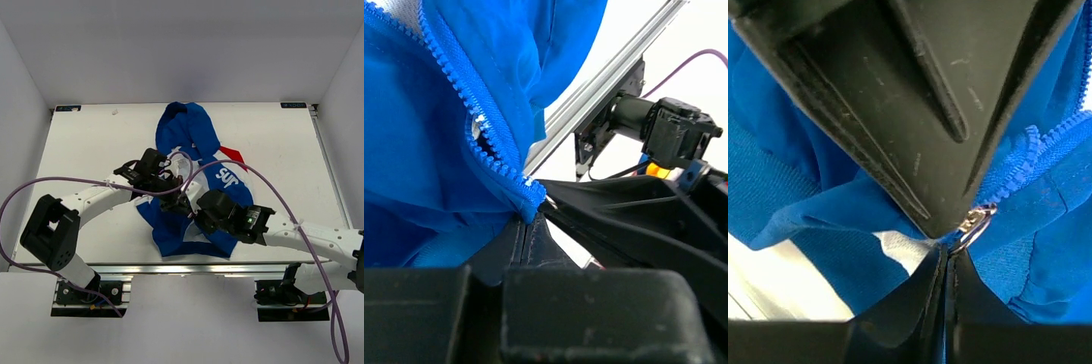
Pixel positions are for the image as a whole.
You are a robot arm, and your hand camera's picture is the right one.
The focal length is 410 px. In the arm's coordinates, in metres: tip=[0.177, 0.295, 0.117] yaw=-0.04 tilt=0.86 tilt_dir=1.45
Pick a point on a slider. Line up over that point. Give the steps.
Slider: at (976, 225)
Going straight down, the gripper lands at: (940, 229)
Offset right in the image ~ 0.009 m
Offset up in the image ~ 0.010 m
Image right, in the arm's axes = (cos(yaw), sin(yaw)) = (cos(-0.04), sin(-0.04)) = (0.999, -0.040)
Image up, in the arm's axes = (-sin(yaw), cos(yaw)) = (0.040, 0.999)
Move = offset right * image right + offset up * image up = 0.009 * (0.999, -0.040) + 0.010 * (0.040, 0.999) = (0.009, 0.010) m
New position = tip + move = (0.177, 0.295) + (0.009, 0.010) = (0.186, 0.305) m
Length of the move = sqrt(0.009**2 + 0.010**2) = 0.013 m
Lined up to begin with (within 0.02 m)? 0.013 < 0.02, so yes
